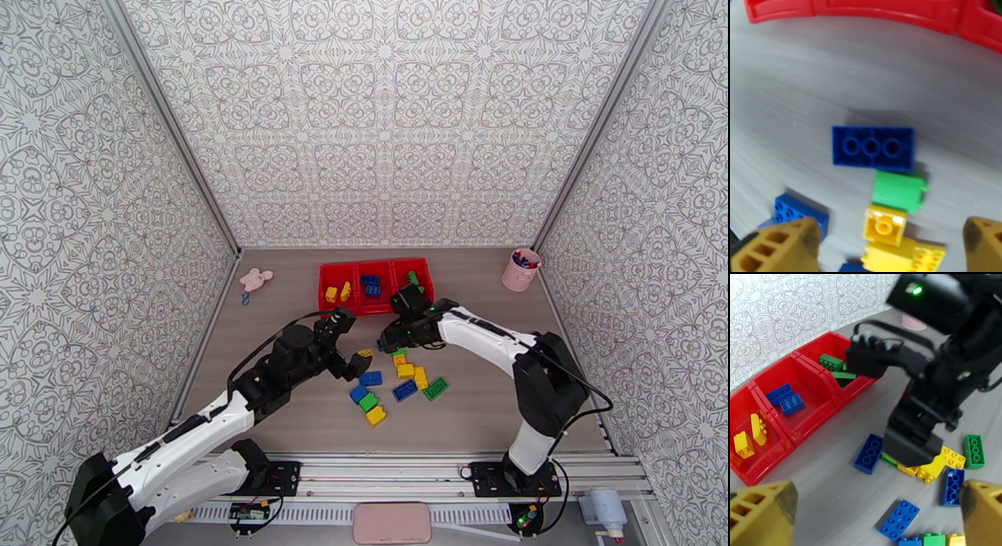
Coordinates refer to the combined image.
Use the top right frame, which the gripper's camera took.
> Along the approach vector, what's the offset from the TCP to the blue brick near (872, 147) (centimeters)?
Estimated 6.7 centimeters.
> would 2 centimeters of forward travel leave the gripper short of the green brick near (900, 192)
yes
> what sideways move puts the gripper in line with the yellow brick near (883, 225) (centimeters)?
That's 1.1 centimeters to the left.
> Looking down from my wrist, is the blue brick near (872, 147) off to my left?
yes
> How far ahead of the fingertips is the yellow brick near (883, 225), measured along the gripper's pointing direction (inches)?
1.5 inches in the pointing direction.
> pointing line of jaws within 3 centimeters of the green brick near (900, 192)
yes
